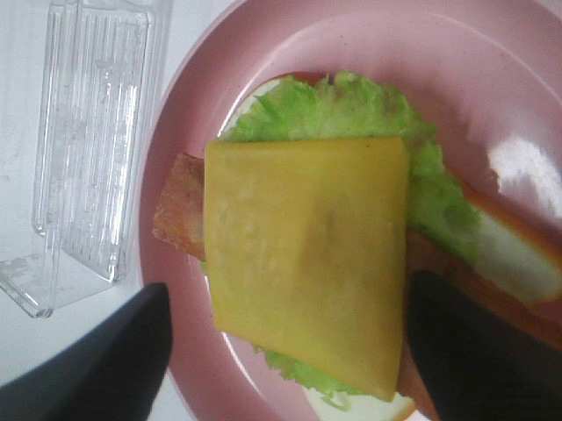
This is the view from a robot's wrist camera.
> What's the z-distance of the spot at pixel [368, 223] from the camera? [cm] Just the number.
13.4
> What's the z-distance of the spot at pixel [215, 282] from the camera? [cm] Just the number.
17.4
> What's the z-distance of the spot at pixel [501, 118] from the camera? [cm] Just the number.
13.9
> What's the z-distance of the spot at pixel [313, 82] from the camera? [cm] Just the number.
16.2
